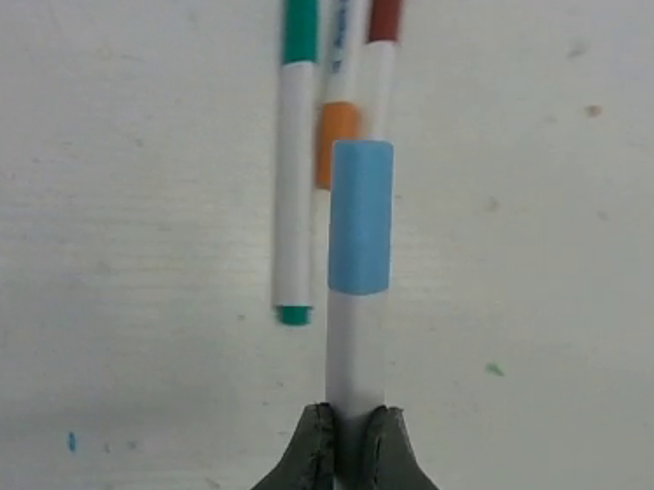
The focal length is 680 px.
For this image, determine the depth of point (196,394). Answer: I'd say 23.6 cm.
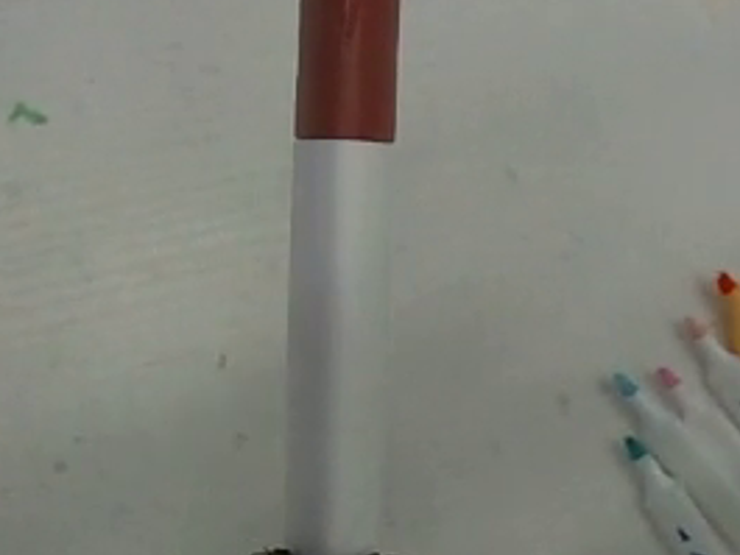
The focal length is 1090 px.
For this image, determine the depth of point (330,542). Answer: I'd say 13.6 cm.
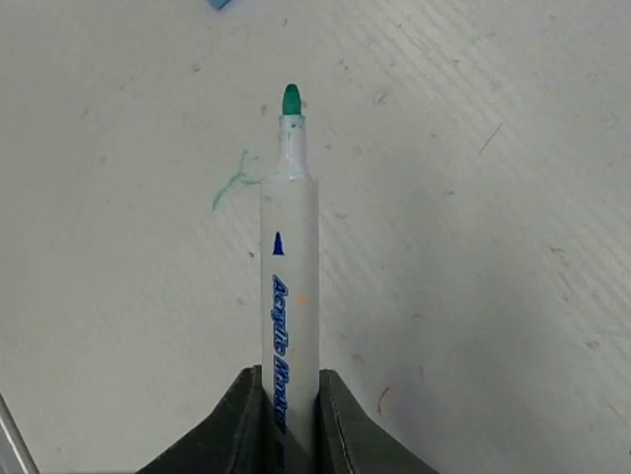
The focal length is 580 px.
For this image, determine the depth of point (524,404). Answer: I'd say 17.6 cm.
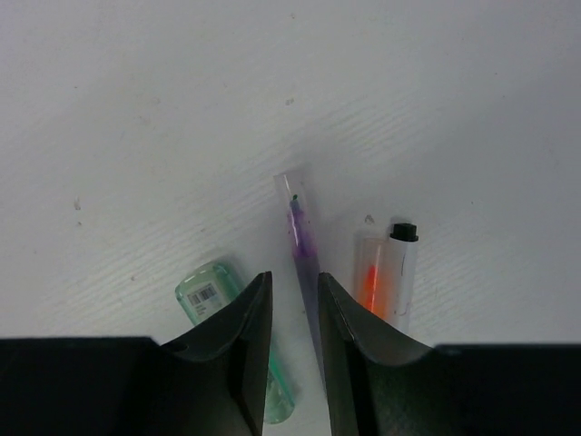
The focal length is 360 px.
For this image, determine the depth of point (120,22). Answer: I'd say 16.2 cm.
